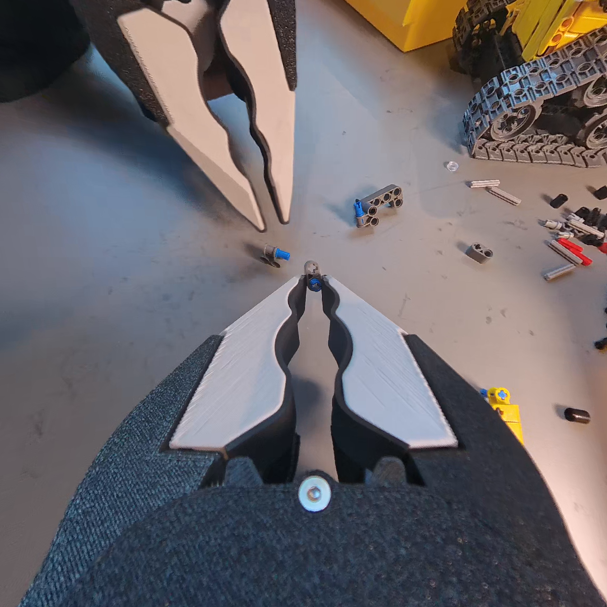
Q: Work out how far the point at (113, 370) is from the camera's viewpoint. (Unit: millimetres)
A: roughly 161 millimetres
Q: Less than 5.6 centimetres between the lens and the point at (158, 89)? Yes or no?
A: no
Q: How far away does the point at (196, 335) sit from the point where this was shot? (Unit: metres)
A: roughly 0.170 metres
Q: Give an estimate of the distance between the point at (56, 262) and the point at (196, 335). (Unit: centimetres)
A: roughly 10.1 centimetres
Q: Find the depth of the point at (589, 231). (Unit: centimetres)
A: roughly 19.6 centimetres
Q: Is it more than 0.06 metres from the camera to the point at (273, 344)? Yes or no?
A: yes
